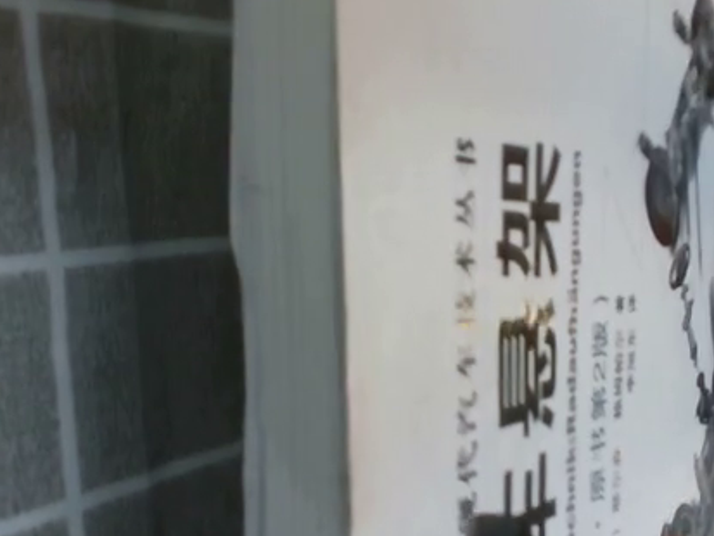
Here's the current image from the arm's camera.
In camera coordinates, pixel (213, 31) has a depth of 7.6 inches.
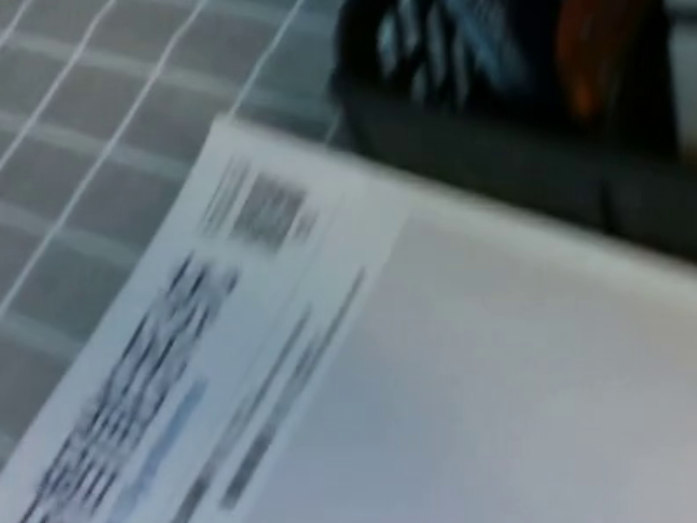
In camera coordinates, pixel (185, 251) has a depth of 12.9 inches.
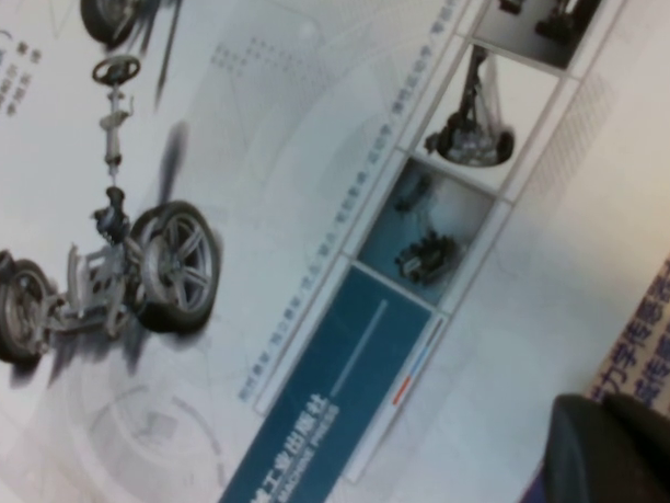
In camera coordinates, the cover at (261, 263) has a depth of 6.3 inches.
